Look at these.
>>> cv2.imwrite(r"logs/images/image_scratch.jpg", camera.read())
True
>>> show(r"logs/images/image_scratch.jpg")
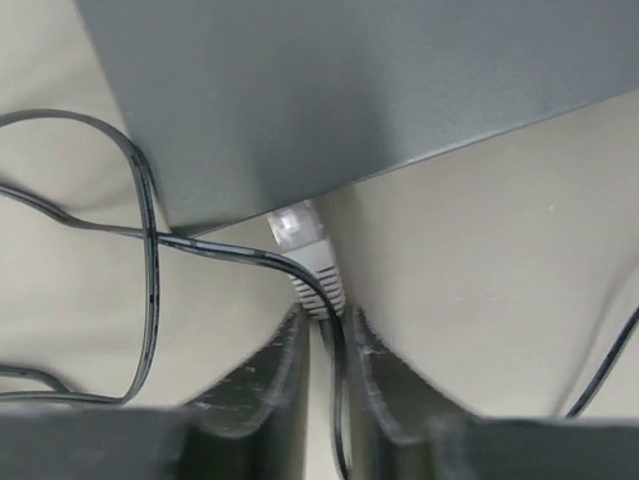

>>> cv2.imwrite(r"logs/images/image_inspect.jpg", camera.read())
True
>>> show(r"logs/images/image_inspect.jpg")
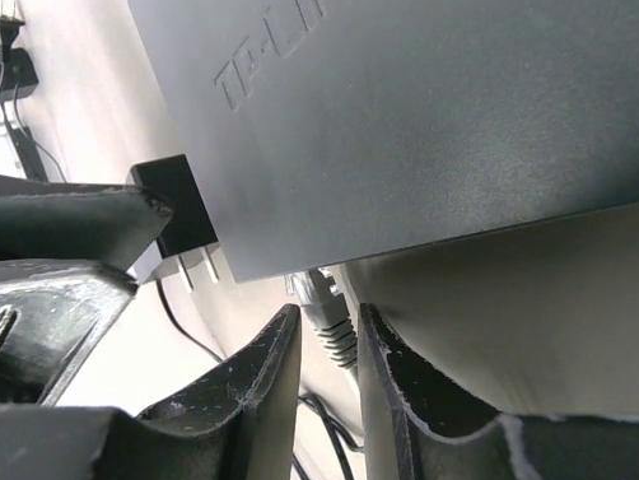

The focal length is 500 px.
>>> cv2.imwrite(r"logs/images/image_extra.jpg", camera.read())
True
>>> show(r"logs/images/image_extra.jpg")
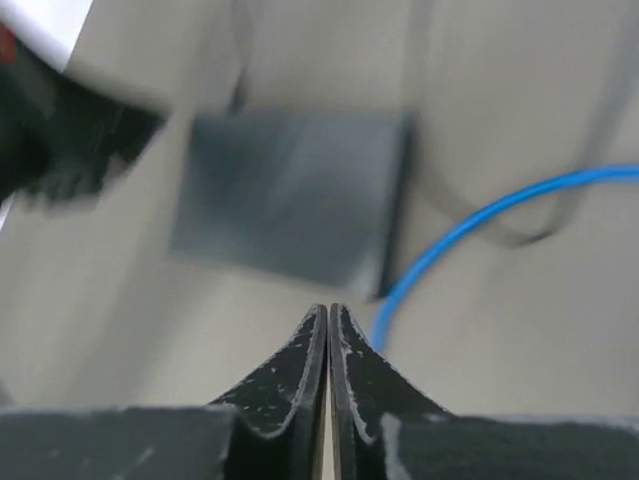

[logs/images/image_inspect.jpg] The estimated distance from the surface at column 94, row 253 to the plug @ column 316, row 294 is 79 mm.
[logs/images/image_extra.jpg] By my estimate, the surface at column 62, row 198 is 282 mm from the camera.
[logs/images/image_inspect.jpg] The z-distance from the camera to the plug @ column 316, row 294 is 145 mm.
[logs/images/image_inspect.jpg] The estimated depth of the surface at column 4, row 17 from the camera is 471 mm.
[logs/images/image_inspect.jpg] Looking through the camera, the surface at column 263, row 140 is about 121 mm away.
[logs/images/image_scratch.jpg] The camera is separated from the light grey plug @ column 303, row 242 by 133 mm.
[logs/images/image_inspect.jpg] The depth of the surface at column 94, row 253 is 169 mm.
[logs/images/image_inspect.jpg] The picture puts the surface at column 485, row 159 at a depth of 69 mm.
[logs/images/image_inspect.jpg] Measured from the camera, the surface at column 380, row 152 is 88 mm away.
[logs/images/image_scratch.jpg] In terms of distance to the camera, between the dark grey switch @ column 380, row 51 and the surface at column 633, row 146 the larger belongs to the surface at column 633, row 146.
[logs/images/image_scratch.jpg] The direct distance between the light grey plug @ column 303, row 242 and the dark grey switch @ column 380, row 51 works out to 51 mm.
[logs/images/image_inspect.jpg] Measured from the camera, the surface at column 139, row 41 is 244 mm away.
